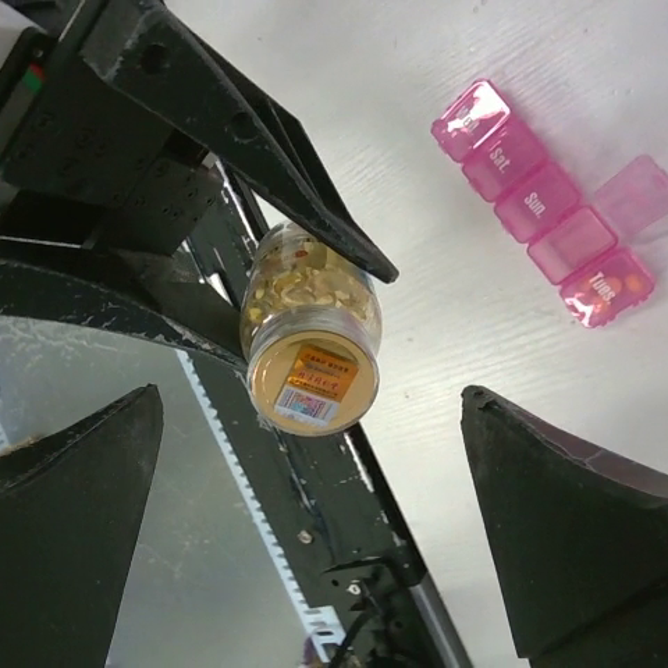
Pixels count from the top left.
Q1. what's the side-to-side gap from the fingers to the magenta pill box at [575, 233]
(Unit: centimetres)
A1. Right 13.5 centimetres.

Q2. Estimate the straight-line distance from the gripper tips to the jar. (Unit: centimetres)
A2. 2.4 centimetres.

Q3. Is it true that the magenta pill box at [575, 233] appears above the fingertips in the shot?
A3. Yes.

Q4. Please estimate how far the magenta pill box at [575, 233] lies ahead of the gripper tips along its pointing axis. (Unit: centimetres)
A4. 13.4 centimetres.

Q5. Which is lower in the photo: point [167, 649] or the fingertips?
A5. Point [167, 649].

